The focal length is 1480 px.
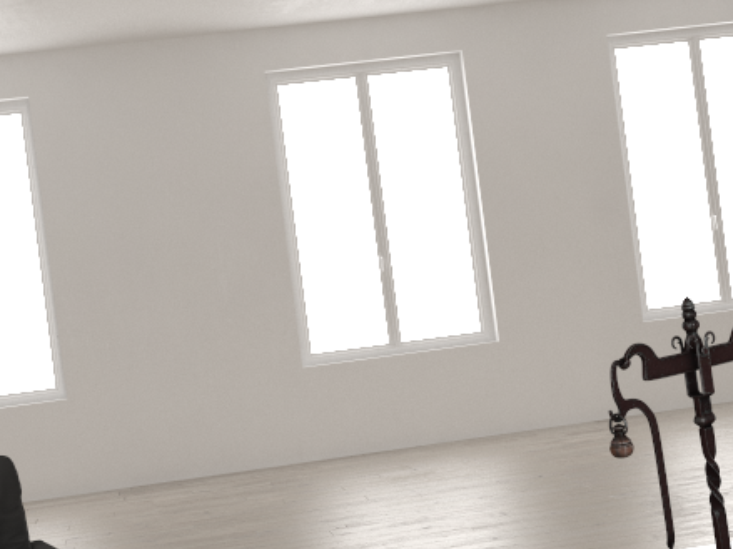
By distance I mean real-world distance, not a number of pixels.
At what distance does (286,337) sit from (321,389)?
1.81 feet

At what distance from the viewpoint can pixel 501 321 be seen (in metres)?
13.2

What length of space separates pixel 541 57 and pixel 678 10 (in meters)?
1.36

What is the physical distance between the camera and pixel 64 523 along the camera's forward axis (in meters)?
10.9

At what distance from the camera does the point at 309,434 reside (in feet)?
42.4

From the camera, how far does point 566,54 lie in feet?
43.9

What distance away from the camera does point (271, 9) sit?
12.1 m

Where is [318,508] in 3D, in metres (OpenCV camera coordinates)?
(-0.33, 1.60, 10.04)

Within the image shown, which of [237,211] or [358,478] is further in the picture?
[237,211]

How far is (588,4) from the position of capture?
13430 millimetres

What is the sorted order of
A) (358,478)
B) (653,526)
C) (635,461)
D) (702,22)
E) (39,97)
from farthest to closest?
(702,22) → (39,97) → (358,478) → (635,461) → (653,526)

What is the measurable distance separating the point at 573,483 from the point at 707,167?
4.94 metres

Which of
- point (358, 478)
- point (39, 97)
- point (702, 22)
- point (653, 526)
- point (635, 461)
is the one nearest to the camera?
point (653, 526)

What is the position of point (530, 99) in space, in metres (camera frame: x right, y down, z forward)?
(1.47, -1.57, 13.32)

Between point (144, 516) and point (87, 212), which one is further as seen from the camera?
point (87, 212)

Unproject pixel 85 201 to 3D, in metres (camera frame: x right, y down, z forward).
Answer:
(-2.42, -0.63, 12.69)

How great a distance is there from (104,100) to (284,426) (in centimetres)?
323

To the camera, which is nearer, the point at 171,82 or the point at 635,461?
the point at 635,461

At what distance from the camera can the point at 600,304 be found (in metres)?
13.4

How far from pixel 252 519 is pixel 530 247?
4.49 metres

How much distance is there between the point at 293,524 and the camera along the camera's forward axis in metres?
9.44

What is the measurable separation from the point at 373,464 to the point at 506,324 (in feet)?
6.52

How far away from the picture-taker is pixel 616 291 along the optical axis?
527 inches
